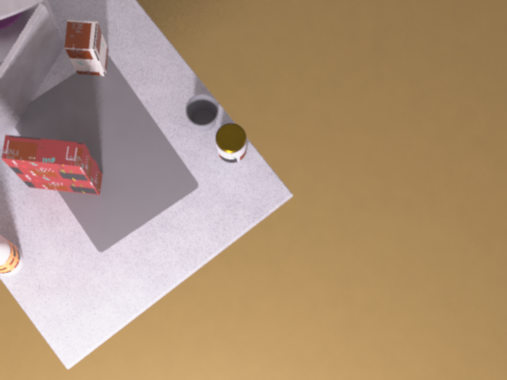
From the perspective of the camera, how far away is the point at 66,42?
2671 mm

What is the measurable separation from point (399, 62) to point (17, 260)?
147.6 centimetres

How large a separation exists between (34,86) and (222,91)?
0.899 m

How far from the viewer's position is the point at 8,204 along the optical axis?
2.800 metres

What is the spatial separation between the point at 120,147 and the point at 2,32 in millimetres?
420

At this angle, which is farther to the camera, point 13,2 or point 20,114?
point 20,114

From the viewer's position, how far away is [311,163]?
3555 millimetres

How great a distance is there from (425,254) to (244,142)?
3.280 ft

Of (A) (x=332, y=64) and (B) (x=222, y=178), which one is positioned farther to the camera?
(A) (x=332, y=64)

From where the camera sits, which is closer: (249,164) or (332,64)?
(249,164)

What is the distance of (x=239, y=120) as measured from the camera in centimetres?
358.5

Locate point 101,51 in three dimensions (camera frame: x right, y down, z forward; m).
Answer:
(-0.367, -0.332, 2.765)

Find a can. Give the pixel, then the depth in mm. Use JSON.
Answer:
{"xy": [231, 142], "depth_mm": 2715}

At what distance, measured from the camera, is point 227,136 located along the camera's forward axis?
8.918 feet

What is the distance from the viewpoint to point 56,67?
287.1 centimetres

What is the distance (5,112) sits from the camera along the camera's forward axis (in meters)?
2.727

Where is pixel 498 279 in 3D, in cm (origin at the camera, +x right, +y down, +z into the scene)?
(74.2, 27.2, 347.7)

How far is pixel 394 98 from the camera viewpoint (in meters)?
3.596
